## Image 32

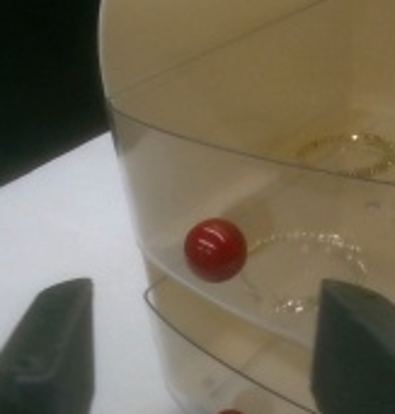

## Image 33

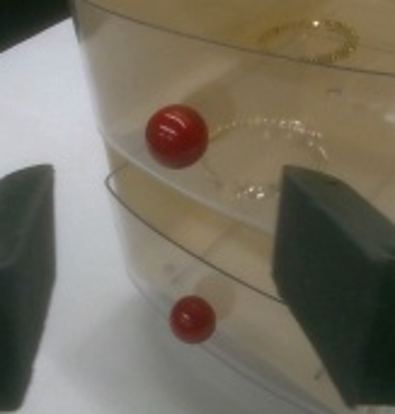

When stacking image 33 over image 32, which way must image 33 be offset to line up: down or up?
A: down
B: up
A: down

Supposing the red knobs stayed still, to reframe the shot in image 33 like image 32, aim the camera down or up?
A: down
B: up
B: up

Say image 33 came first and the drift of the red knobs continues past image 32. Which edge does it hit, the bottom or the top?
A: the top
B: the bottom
B: the bottom

